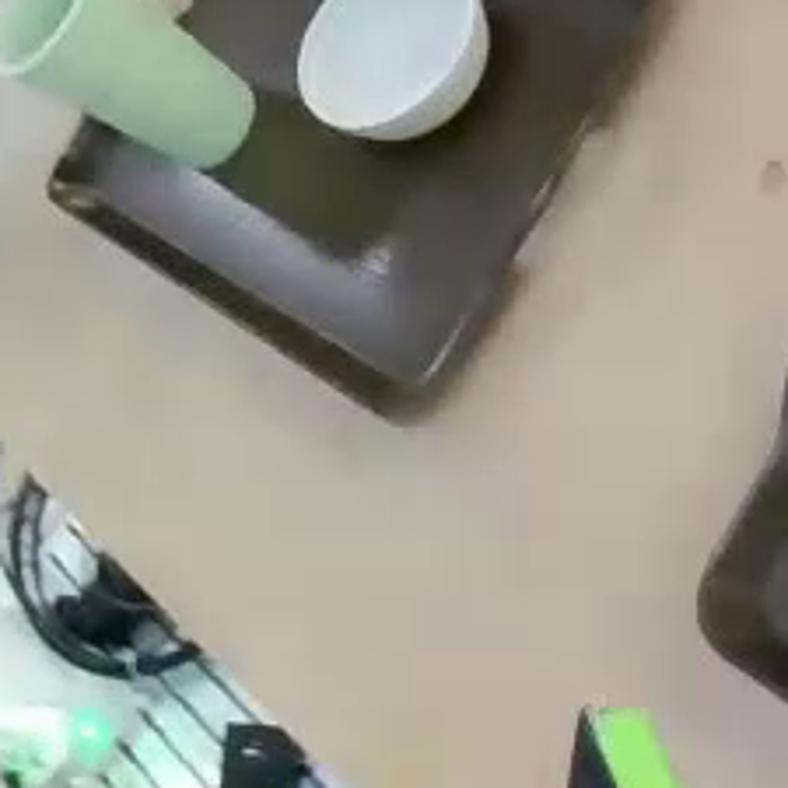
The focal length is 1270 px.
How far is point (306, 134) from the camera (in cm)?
75.7
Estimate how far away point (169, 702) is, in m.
0.884
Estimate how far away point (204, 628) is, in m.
0.698
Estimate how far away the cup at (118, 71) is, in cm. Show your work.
Actual size ≈ 7.1 cm
Endpoints: (86, 112), (163, 16)
Apparent size = sqrt((163 - 86)^2 + (112 - 16)^2) = 123 px
Distance = focal length * actual size / apparent size = 1270 * 7.1 / 123 = 73.3 cm
